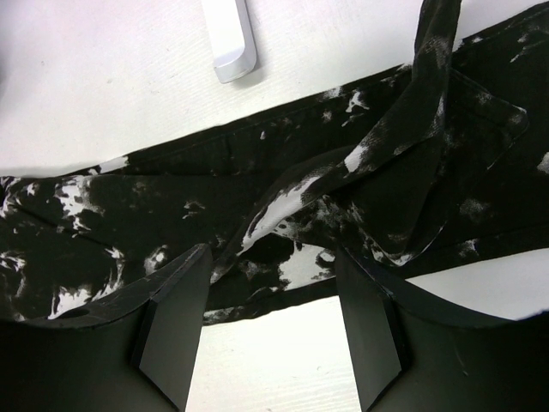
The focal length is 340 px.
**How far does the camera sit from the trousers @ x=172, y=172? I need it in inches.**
approximately 11.9 inches

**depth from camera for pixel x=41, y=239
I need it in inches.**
approximately 13.3 inches

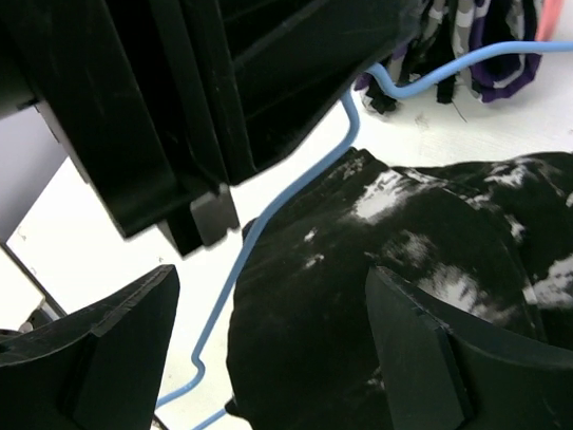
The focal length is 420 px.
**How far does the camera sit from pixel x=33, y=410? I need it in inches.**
approximately 2.4 inches

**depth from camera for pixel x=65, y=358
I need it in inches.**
approximately 2.8 inches

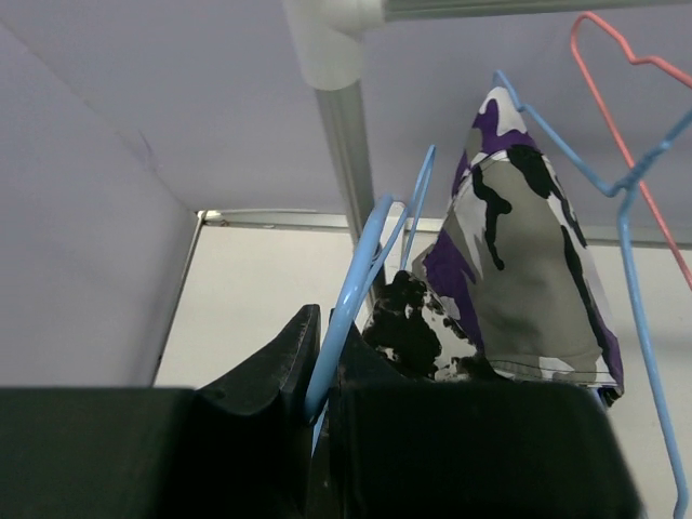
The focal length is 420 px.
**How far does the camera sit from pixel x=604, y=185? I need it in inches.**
approximately 19.2 inches

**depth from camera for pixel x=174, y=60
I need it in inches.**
approximately 16.3 inches

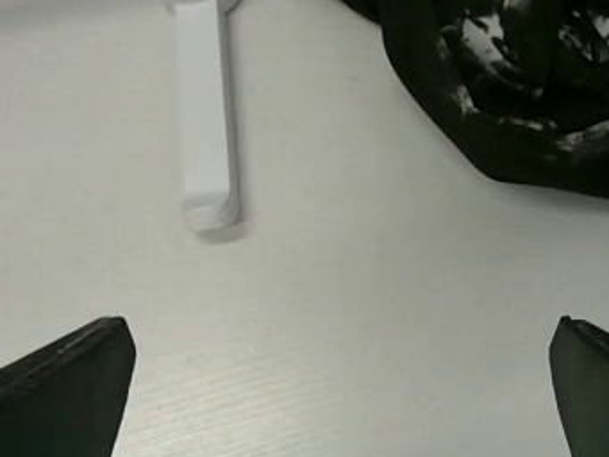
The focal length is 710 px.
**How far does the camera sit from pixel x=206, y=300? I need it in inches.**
approximately 16.3 inches

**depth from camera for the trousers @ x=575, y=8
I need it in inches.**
approximately 16.6 inches

